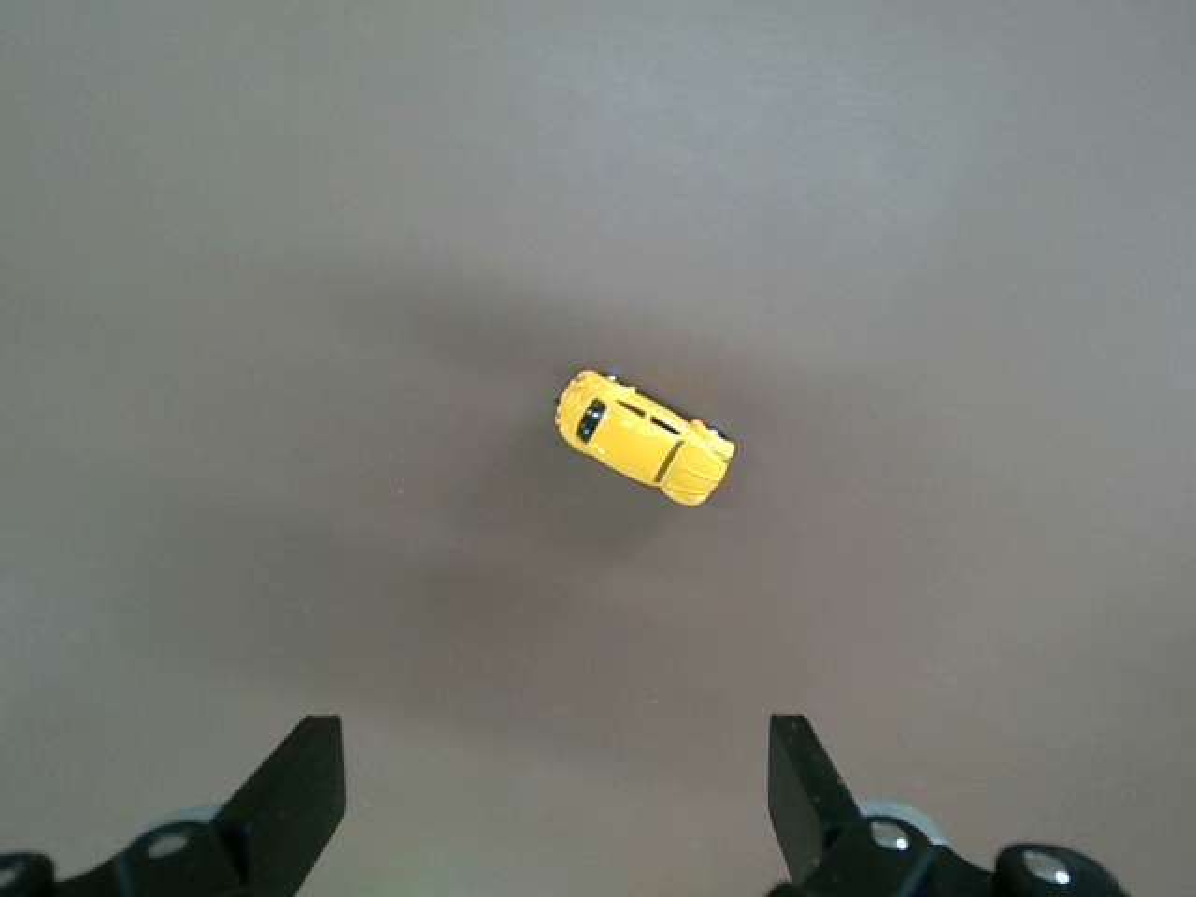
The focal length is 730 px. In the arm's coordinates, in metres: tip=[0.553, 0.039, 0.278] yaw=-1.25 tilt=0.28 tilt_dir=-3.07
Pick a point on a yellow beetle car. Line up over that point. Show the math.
Yellow beetle car: pixel (643, 436)
Where the gripper would land: (616, 409)
Gap right in the picture ≈ 0.015 m
Gap up in the picture ≈ -0.015 m
Picture right, in the arm's axes = (cos(yaw), sin(yaw)) = (cos(-1.25), sin(-1.25)) = (0.315, -0.949)
Picture up, in the arm's axes = (-sin(yaw), cos(yaw)) = (0.949, 0.315)
Move = gap right · picture right + gap up · picture up = 0.015 · (0.315, -0.949) + (-0.015) · (0.949, 0.315) = (-0.010, -0.019) m
Goal = tip + move = (0.553, 0.039) + (-0.010, -0.019) = (0.543, 0.020) m
Length of the move = √((-0.010)² + (-0.019)²) = 0.021 m
Lined up before the move (within 0.02 m)? 0.021 ≥ 0.02, so no
